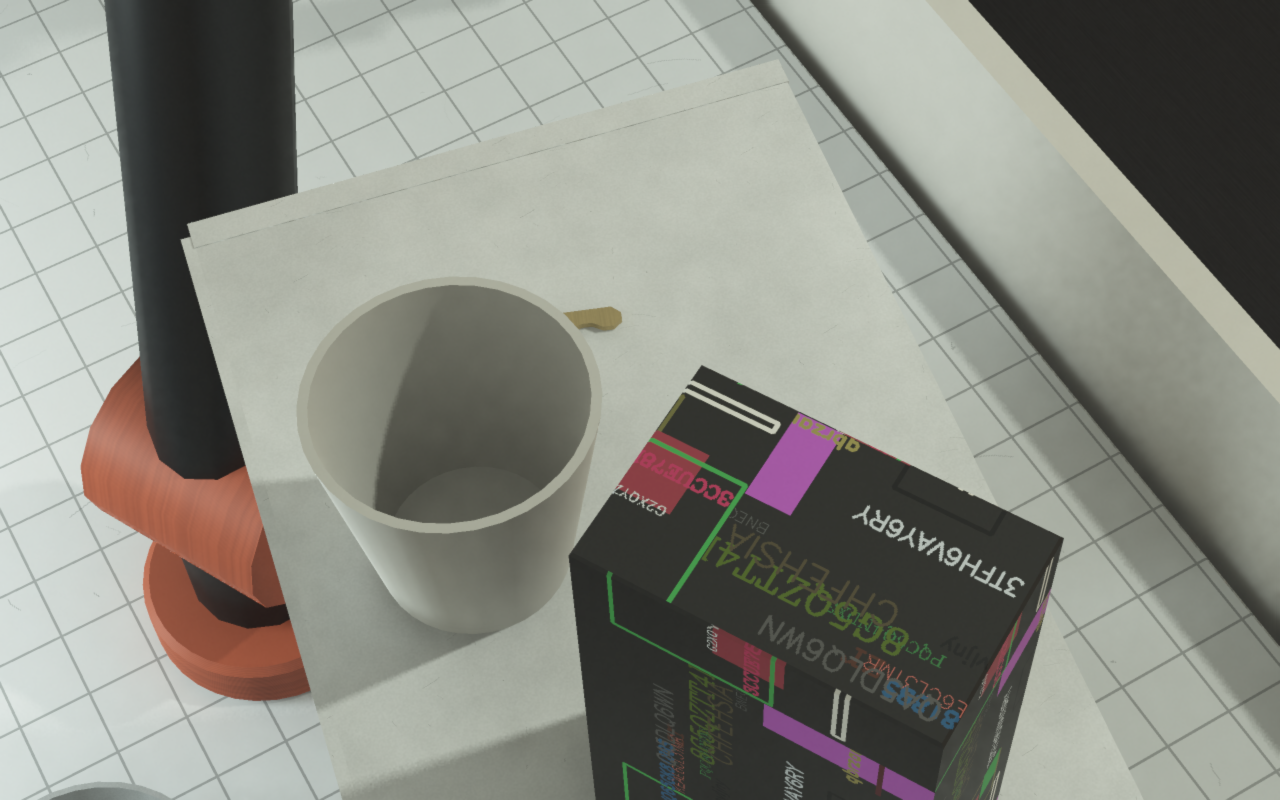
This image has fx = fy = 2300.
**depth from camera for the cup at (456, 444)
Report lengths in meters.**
0.704

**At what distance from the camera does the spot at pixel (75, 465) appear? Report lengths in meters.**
1.291

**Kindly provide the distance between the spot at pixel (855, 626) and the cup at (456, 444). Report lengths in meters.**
0.231

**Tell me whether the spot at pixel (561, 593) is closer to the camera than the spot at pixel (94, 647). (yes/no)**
yes

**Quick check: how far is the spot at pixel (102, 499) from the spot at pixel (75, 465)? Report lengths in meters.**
0.181

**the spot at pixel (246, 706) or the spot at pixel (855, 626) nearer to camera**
spot at pixel (855, 626)

